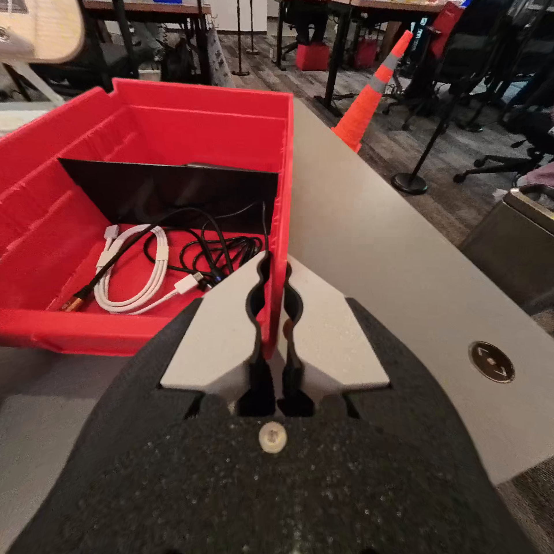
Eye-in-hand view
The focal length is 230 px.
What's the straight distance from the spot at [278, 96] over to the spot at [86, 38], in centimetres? around 138.8 centimetres
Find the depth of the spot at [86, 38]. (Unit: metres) around 1.014 metres
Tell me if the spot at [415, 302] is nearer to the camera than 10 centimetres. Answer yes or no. no
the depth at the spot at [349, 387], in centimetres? around 6.3 centimetres
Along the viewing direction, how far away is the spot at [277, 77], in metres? around 3.191 metres
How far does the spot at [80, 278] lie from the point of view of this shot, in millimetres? around 216 millimetres
